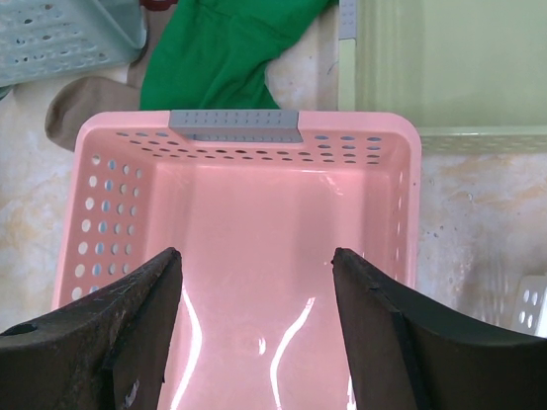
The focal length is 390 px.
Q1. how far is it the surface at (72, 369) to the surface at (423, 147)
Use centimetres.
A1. 27.1 centimetres.

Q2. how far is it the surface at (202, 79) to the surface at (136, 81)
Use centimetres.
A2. 8.2 centimetres.

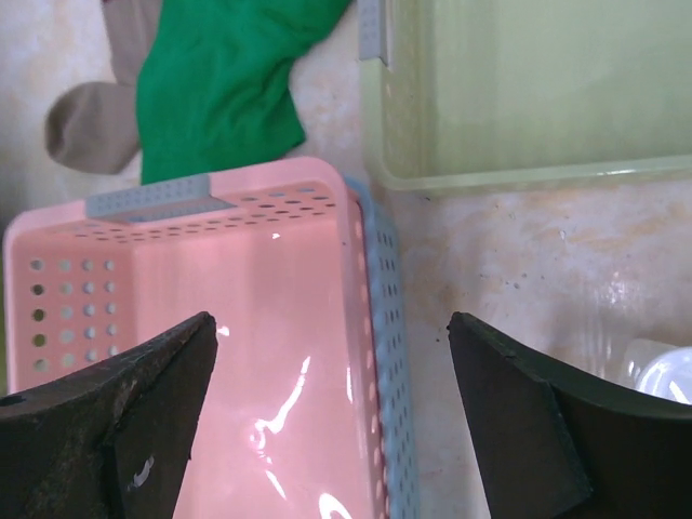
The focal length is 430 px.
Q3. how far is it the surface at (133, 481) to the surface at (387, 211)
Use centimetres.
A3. 22.2 centimetres.

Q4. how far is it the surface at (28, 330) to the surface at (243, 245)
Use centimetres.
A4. 13.1 centimetres.

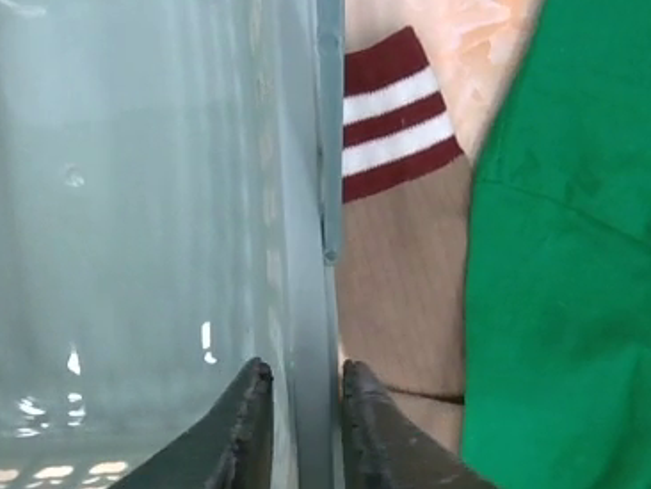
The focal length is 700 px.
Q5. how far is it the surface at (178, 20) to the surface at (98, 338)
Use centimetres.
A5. 13.5 centimetres.

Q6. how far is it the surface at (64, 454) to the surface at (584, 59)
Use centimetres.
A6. 27.1 centimetres.

